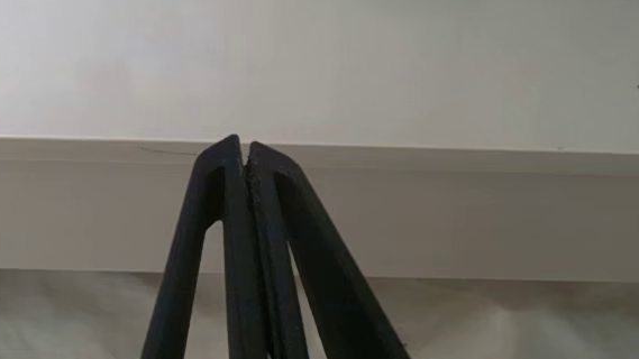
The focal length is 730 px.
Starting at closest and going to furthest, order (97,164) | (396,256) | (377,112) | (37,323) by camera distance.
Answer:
(97,164) → (377,112) → (396,256) → (37,323)

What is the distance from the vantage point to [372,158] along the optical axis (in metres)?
0.360

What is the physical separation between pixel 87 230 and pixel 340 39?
0.589 feet

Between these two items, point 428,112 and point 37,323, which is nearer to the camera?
point 428,112

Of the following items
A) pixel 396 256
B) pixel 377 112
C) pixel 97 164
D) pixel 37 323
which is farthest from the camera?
pixel 37 323

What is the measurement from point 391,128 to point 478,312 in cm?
33.4

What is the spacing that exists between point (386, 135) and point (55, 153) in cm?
15.9

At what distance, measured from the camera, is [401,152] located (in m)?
0.360

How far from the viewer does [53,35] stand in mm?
398

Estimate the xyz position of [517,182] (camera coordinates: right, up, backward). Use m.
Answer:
(0.093, -0.001, -0.381)

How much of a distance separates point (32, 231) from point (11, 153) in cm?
5.6

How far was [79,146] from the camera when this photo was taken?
0.333 meters

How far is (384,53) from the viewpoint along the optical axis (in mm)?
421

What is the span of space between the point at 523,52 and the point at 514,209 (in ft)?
0.322

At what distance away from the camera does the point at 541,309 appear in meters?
0.665

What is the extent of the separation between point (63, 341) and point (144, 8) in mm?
341

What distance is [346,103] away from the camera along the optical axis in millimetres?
380

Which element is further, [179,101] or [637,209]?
[637,209]

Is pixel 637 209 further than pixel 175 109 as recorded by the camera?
Yes

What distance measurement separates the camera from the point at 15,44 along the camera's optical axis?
387 mm

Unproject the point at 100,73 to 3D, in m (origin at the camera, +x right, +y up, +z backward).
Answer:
(-0.116, 0.057, -0.375)

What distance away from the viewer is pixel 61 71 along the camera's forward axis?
1.218 feet

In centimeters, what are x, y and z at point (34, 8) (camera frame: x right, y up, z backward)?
(-17.1, 10.4, -41.9)
